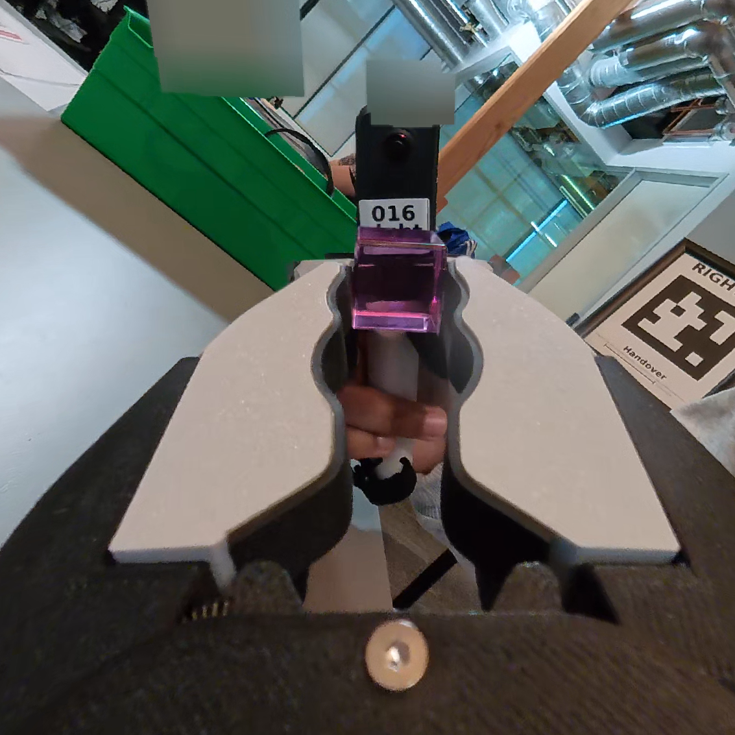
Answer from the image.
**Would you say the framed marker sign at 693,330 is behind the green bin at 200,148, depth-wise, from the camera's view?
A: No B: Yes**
B: Yes

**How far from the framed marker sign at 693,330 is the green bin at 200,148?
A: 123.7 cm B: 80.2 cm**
B: 80.2 cm

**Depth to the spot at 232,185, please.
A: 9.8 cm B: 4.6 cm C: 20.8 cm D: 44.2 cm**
D: 44.2 cm

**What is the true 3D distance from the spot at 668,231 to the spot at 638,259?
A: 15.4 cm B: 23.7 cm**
B: 23.7 cm

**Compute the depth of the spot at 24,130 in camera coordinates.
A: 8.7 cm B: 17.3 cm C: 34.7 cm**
C: 34.7 cm

